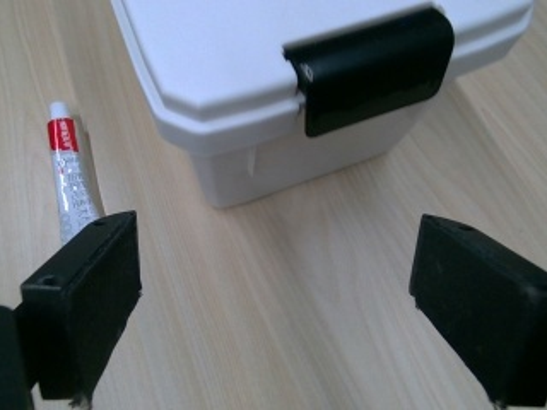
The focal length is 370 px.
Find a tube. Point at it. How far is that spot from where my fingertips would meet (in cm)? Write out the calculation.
Where the fingertips would meet: at (268, 226), depth ≈ 11.2 cm
Tube: at (77, 207), depth ≈ 26.0 cm
Ahead = object depth - fingertip depth = 26.0 - 11.2 = 14.8 cm
Right of the fingertips ≈ -12.2 cm
Down from the fingertips ≈ -0.5 cm
Distance = √(ahead² + right² + down²) = √(14.8² + (-12.2)² + (-0.5)²) = 19.2 cm
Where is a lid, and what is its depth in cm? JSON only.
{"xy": [217, 77], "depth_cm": 14.0}
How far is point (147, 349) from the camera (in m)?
0.243
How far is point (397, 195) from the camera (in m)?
0.282
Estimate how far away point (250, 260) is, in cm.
26.4
